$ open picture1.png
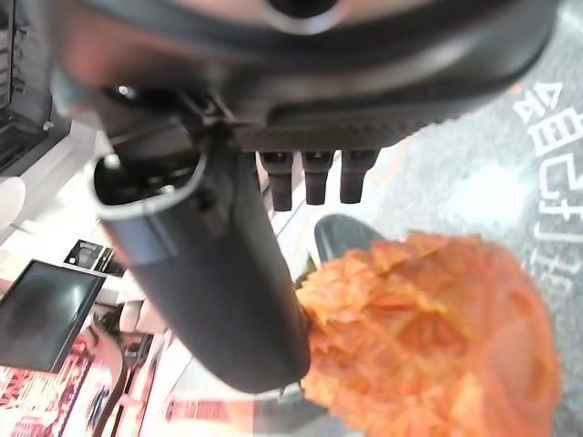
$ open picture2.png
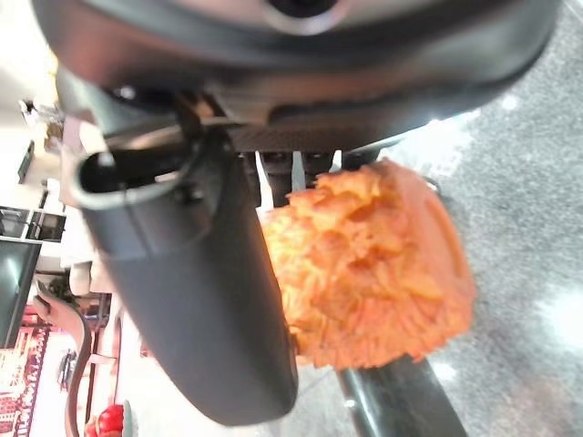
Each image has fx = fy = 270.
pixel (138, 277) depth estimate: 5.1cm
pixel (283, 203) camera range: 12.5cm
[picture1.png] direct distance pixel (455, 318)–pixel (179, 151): 10.6cm
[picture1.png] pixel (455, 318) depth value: 10.1cm
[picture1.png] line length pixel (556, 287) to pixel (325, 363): 10.3cm
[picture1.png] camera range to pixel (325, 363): 11.7cm
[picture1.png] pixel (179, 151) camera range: 5.5cm
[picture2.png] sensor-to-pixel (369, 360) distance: 10.2cm
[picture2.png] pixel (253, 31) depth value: 3.9cm
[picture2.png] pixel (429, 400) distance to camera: 16.7cm
